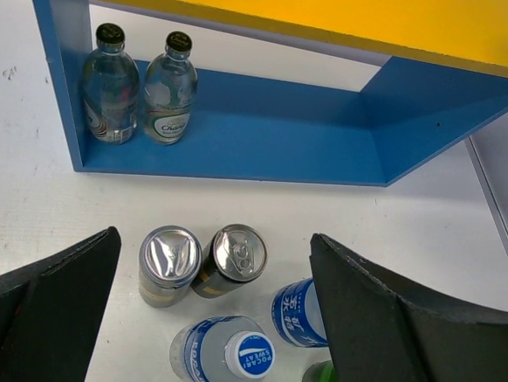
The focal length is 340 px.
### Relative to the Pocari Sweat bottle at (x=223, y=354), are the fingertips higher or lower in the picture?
Higher.

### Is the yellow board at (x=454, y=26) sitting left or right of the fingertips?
Right.

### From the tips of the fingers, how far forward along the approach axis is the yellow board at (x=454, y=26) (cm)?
27.4 cm.

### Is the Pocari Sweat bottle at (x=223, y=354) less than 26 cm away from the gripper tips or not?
Yes.

